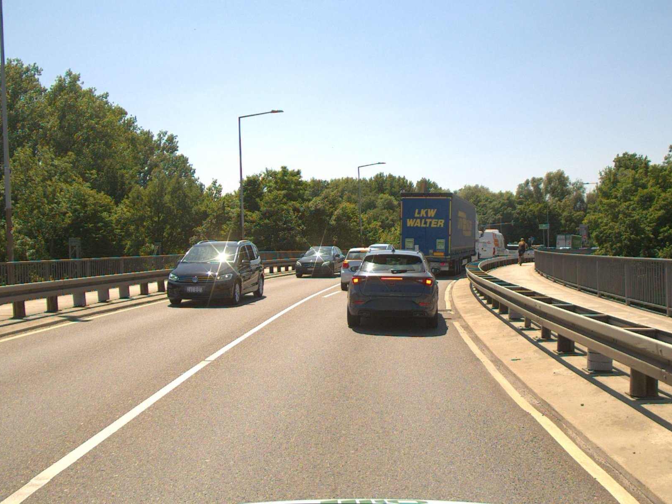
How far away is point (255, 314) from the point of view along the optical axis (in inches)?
602

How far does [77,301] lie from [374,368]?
9819 mm

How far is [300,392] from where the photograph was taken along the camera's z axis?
23.8 feet

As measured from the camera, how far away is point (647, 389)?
20.4 ft

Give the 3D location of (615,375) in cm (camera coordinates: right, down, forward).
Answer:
(302, 127, 733)

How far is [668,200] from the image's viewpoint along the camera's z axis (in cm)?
6752

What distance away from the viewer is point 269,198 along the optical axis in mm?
60916

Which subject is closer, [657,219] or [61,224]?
[61,224]

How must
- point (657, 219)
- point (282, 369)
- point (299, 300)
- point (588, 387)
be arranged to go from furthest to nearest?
point (657, 219)
point (299, 300)
point (282, 369)
point (588, 387)

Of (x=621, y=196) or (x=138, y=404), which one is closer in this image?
(x=138, y=404)

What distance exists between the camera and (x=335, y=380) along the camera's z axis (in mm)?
7946

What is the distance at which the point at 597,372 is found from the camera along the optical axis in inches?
297

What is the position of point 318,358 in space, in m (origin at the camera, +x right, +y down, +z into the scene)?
(-0.24, 1.42, 9.43)

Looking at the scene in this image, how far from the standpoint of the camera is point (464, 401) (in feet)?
22.5

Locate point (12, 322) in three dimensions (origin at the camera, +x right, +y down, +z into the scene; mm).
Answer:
(-6227, 1288, 13083)

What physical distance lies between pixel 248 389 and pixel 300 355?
7.87ft

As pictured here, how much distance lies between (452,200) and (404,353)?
78.5 feet

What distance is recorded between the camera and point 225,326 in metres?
13.2

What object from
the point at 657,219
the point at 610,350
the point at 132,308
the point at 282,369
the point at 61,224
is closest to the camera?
the point at 610,350

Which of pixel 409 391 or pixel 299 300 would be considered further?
pixel 299 300

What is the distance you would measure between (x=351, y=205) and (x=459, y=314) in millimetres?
52030

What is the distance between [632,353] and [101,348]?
7575mm

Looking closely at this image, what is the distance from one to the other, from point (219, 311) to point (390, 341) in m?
6.36
